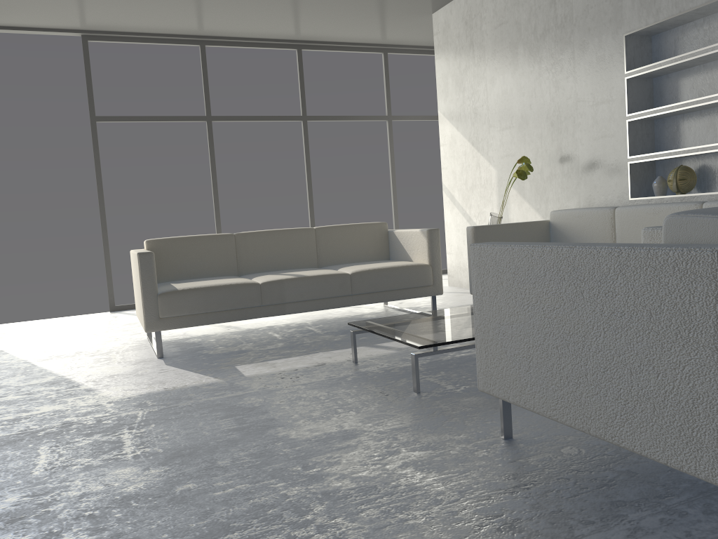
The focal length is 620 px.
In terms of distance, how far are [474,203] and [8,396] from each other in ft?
12.4

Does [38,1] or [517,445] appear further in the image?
[38,1]

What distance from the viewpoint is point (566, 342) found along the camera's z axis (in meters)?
1.47

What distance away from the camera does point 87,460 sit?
1.94 meters

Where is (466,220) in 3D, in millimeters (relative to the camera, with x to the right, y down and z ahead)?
(949, -430, 5484)

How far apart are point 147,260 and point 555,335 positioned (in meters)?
2.49

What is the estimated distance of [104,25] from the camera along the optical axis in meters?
5.36

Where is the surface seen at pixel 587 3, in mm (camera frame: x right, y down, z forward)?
(1455, -1691, 3953)

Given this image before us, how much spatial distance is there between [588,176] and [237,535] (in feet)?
11.3

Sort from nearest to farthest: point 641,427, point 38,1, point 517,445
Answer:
point 641,427 < point 517,445 < point 38,1

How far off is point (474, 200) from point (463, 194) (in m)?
0.17

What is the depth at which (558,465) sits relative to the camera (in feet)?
5.42

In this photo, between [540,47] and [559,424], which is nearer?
[559,424]

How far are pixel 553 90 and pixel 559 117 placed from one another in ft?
0.64

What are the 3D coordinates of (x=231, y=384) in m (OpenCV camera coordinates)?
(-0.57, 0.51, 2.76)

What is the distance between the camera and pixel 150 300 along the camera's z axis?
11.1 ft

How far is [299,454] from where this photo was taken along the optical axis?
1.86 m

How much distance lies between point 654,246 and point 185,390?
2075mm

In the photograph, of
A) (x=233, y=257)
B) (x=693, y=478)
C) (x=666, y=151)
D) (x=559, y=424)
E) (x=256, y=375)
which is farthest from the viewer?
(x=233, y=257)

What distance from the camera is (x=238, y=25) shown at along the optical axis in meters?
5.62

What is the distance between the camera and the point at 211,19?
17.7ft

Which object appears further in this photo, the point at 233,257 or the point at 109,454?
the point at 233,257

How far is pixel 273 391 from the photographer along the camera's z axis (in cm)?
258
